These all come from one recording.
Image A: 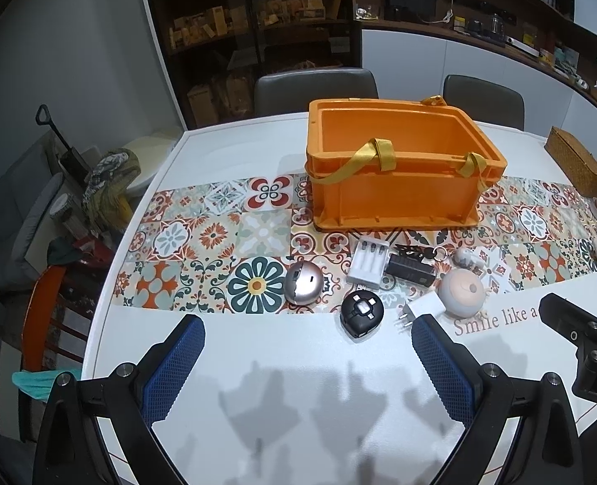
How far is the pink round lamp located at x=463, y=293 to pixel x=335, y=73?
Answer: Roughly 69.2 cm.
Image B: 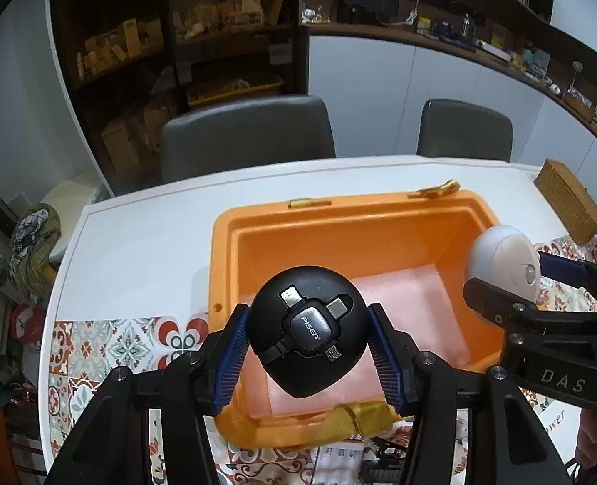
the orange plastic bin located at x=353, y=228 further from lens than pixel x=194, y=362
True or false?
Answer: True.
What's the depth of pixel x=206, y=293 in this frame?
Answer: Estimated at 33.9 cm.
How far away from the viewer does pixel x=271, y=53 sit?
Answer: Approximately 101.7 cm.
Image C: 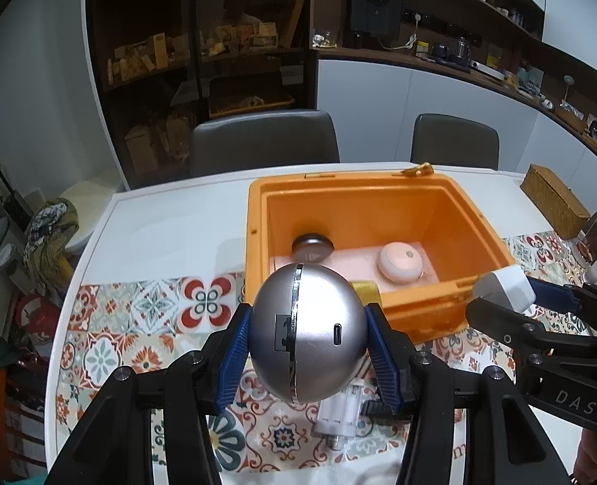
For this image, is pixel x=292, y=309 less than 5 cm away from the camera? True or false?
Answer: False.
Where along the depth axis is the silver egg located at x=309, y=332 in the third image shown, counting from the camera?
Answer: Roughly 9.3 cm.
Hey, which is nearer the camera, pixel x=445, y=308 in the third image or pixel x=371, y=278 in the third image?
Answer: Pixel x=445, y=308 in the third image is closest.
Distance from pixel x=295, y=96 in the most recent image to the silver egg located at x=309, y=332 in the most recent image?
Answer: 119.8 cm or so.
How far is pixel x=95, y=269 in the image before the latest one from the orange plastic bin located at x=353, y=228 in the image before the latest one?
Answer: Around 44.9 cm.
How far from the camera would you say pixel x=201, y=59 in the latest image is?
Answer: Approximately 70.9 cm.
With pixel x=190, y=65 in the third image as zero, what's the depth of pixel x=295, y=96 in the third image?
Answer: Depth difference is 34.4 cm.
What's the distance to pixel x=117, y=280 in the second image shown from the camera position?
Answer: The camera is 34.9 cm from pixel x=117, y=280 in the second image shown.
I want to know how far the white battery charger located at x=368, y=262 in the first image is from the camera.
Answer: 36.2 cm.
